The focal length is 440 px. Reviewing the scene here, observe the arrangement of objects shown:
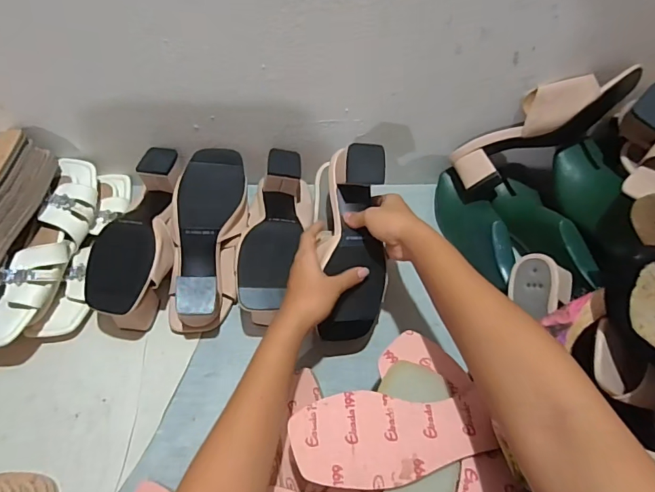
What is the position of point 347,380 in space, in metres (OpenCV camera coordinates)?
(0.026, 0.168, 0.556)

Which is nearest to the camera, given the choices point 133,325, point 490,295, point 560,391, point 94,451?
point 560,391

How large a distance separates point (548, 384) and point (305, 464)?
0.725ft

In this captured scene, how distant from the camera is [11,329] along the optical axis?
519 millimetres

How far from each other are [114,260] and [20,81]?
25.5 centimetres

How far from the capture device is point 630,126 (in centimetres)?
52.8

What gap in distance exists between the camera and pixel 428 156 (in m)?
0.667

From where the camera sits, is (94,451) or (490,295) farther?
(94,451)

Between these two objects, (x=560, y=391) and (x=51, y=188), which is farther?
(x=51, y=188)

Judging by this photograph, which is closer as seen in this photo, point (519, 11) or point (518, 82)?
point (519, 11)

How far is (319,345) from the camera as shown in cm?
58.6

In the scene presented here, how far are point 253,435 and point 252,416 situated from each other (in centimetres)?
1.5

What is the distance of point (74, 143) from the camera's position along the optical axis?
0.621 meters

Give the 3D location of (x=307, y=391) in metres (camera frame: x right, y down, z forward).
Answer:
(-0.023, 0.166, 0.509)

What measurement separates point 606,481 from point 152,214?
1.811 feet

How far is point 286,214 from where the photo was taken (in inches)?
24.78

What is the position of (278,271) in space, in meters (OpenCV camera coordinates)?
(-0.060, 0.031, 0.543)

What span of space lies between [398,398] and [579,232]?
0.327 m

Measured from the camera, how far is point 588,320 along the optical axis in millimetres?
429

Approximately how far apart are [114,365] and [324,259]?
0.306 meters

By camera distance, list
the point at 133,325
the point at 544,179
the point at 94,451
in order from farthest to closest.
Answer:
the point at 544,179
the point at 133,325
the point at 94,451

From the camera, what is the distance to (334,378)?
0.559m

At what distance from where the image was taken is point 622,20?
1.605ft
